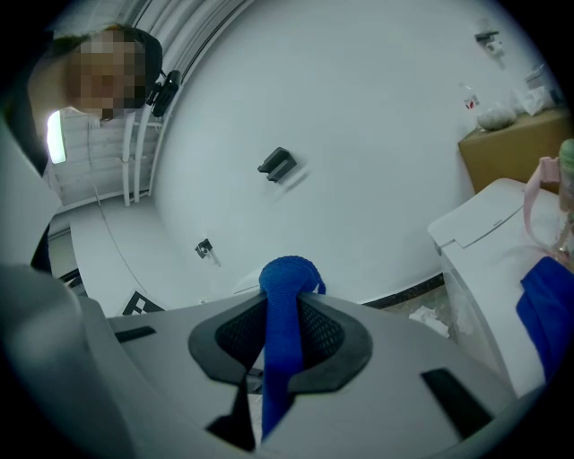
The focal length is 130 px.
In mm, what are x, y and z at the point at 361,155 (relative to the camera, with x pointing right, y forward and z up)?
(352, 530, 321)

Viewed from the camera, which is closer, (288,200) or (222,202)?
(288,200)

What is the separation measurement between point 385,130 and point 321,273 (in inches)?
33.27

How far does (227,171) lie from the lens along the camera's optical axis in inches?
35.50

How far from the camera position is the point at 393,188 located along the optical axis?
51.0 centimetres

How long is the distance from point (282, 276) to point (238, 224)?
0.971 m

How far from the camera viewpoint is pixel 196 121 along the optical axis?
2.952 feet

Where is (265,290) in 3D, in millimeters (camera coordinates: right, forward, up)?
(-15, 99, -51)

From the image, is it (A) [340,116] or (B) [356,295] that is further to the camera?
(B) [356,295]

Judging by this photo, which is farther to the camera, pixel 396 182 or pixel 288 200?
pixel 288 200

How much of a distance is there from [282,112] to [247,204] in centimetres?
61.3

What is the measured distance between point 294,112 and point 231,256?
46.57 inches

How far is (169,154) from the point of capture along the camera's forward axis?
123.5cm

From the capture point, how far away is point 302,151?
0.644 meters

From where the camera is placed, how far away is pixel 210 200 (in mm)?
1081

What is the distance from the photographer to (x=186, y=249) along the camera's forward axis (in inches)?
63.69

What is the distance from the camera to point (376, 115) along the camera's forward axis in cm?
43.7

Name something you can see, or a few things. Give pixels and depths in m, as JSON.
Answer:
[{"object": "cloth", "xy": [286, 296], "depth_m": 0.095}]
